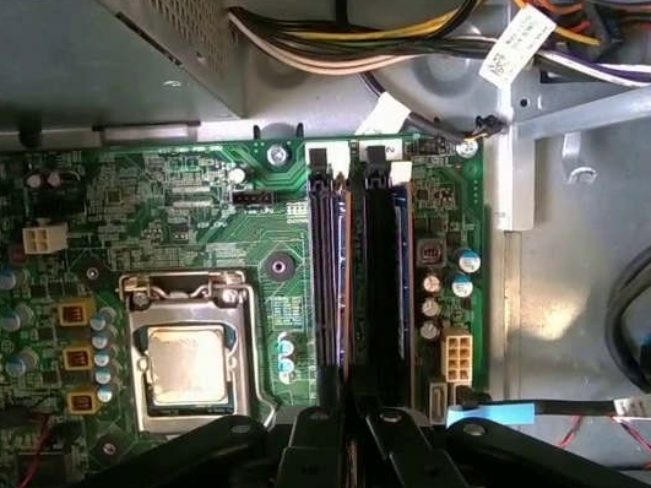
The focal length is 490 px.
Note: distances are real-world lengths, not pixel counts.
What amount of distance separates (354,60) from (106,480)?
15.5cm

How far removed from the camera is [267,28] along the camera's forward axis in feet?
0.551

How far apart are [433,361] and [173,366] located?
103mm

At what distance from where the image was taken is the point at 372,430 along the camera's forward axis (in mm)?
111

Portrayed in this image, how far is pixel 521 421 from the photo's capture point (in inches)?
7.38

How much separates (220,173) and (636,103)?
13.5cm

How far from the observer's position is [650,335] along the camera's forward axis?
0.215m

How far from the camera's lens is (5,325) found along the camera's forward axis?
183mm

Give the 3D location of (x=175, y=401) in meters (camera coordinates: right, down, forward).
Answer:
(-0.060, 0.064, 0.194)

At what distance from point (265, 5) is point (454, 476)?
0.173 metres

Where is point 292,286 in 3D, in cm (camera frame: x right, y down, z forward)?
(-1.3, 1.7, 19.2)

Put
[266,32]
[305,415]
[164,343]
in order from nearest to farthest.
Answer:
1. [305,415]
2. [266,32]
3. [164,343]

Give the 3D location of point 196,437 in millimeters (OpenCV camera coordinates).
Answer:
(-27, 40, 100)

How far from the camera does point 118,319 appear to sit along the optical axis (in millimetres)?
191

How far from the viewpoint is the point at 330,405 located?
0.432 feet

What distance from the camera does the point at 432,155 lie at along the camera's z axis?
185 mm

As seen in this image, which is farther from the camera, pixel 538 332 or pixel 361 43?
pixel 538 332

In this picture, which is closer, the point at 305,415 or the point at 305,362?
the point at 305,415

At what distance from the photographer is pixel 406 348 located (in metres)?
0.177

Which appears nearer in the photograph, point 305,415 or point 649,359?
point 305,415

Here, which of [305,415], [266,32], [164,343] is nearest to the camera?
[305,415]

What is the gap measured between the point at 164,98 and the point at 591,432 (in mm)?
222
